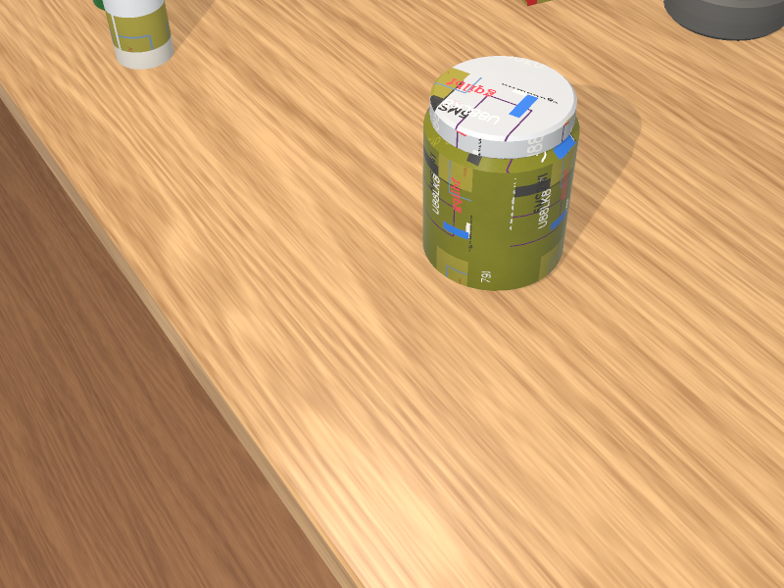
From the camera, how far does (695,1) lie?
78.4 centimetres

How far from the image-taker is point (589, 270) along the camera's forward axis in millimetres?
616

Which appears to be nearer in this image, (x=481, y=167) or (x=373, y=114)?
(x=481, y=167)

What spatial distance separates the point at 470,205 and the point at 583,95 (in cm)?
23.6

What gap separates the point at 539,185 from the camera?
1.790ft

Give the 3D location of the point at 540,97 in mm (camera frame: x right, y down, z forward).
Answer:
(80, -107, 547)

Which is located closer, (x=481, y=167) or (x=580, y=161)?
(x=481, y=167)

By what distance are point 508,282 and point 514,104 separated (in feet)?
0.353

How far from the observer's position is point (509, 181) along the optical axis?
53.8 centimetres

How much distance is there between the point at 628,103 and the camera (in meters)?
0.738

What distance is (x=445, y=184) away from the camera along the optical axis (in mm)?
558

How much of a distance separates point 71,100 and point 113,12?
72 millimetres

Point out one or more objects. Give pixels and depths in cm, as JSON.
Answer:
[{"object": "jar", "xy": [498, 171], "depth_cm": 53.4}]

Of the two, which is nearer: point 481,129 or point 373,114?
point 481,129

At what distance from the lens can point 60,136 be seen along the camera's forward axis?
2.366 feet

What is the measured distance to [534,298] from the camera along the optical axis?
60.1 cm

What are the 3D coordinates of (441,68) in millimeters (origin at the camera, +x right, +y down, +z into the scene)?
(38, -173, 775)

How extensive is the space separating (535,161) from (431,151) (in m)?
0.058
